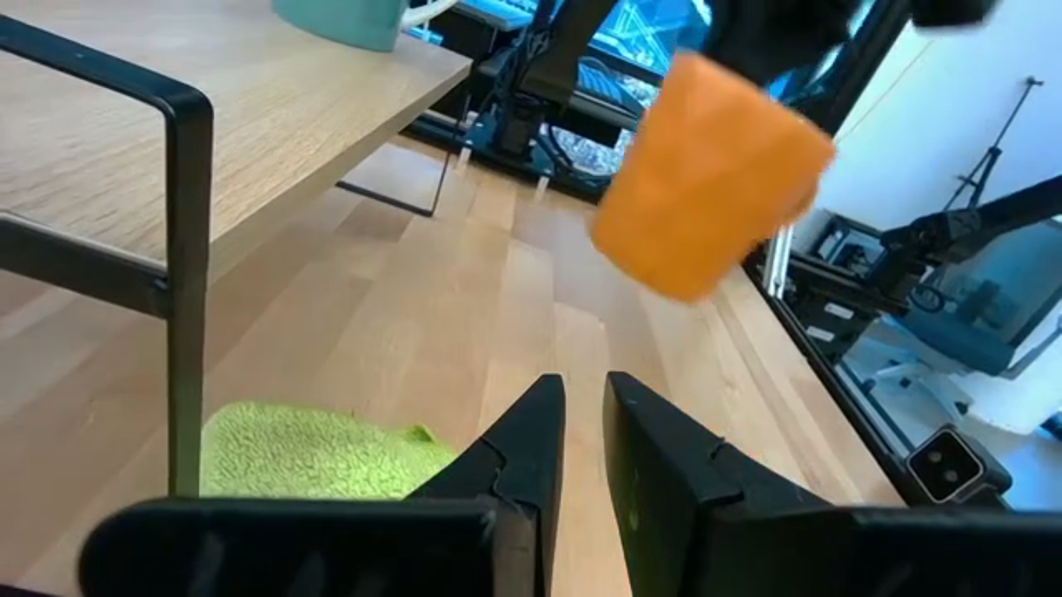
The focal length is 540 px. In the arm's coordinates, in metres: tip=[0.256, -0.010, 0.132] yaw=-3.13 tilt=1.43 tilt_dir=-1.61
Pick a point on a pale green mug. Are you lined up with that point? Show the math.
Pale green mug: pixel (362, 24)
Spot straight below the gripper: below the image
Gap right in the image ≈ -0.131 m
Gap up in the image ≈ 0.280 m
Image right, in the arm's axes = (cos(yaw), sin(yaw)) = (cos(-3.13), sin(-3.13)) = (-1.000, -0.012)
Image up, in the arm's axes = (-sin(yaw), cos(yaw)) = (0.012, -1.000)
Move = gap right × image right + gap up × image up = -0.131 × (-1.000, -0.012) + 0.280 × (0.012, -1.000) = (0.134, -0.278) m
Target = tip + move = (0.256, -0.010) + (0.134, -0.278) = (0.390, -0.288) m
Length of the move = √(0.134² + (-0.278)²) = 0.309 m
Lined up (within 0.02 m)? 0.309 ≥ 0.02, so no
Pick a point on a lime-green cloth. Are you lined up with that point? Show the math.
Lime-green cloth: pixel (282, 450)
Spot straight below the gripper: below the image
Gap right in the image ≈ -0.075 m
Gap up in the image ≈ 0.073 m
Image right, in the arm's axes = (cos(yaw), sin(yaw)) = (cos(-3.13), sin(-3.13)) = (-1.000, -0.012)
Image up, in the arm's axes = (-sin(yaw), cos(yaw)) = (0.012, -1.000)
Move = gap right × image right + gap up × image up = -0.075 × (-1.000, -0.012) + 0.073 × (0.012, -1.000) = (0.076, -0.072) m
Target = tip + move = (0.256, -0.010) + (0.076, -0.072) = (0.332, -0.082) m
Length of the move = √(0.076² + (-0.072)²) = 0.105 m
Lined up (within 0.02 m)? 0.105 ≥ 0.02, so no
